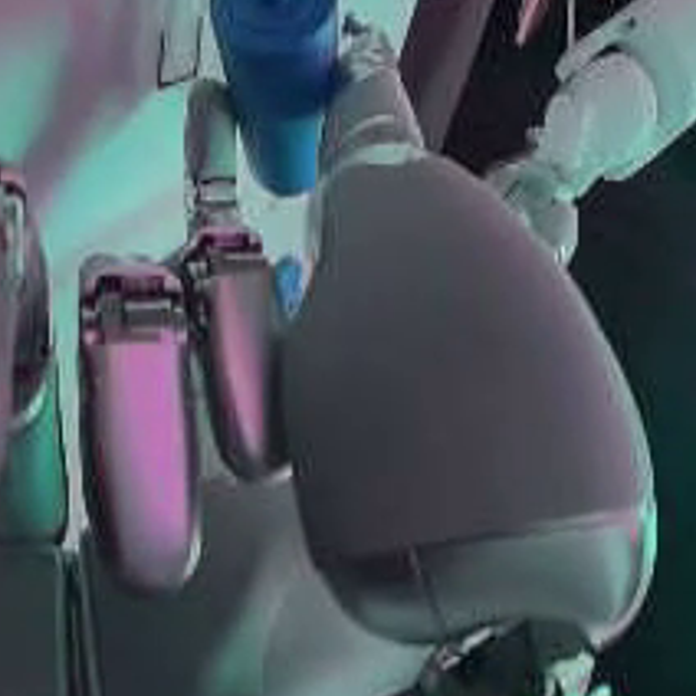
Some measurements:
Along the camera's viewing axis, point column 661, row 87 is 314 mm out.
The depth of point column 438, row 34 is 418 mm.
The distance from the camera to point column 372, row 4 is 244 mm.
